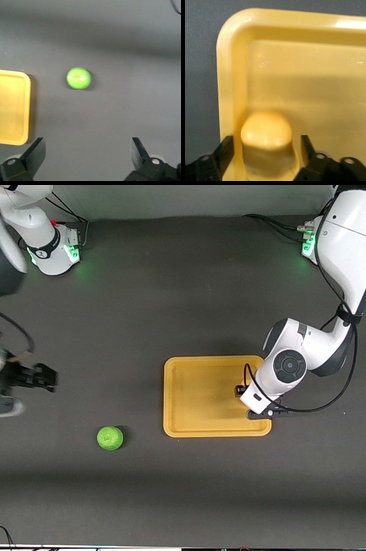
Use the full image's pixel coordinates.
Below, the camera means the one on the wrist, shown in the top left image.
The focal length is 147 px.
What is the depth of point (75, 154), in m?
0.559
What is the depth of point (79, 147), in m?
0.555
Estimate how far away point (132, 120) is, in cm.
54.0
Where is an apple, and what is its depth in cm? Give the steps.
Position in the image: (79, 77)
Edge pixels: (66, 78), (91, 78)
Size in the image = 91 - 66 = 25 px
True size ≈ 7.9 cm
Distance = focal length × true size / size in the image = 147 × 7.9 / 25 = 46.5 cm
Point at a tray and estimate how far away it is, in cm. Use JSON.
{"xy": [0, 109], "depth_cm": 53.6}
